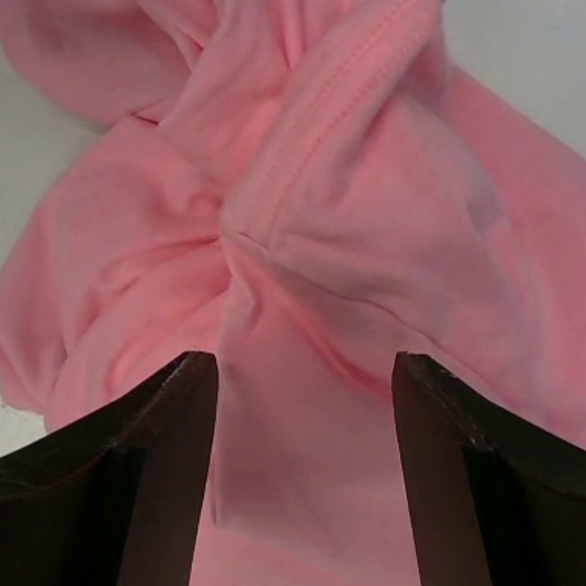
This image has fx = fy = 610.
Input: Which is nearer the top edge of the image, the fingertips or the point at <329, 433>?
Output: The fingertips.
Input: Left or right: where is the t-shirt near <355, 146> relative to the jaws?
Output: Right.
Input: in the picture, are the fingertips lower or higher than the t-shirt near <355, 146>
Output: Lower.
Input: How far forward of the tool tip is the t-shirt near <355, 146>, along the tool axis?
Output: 54 mm.
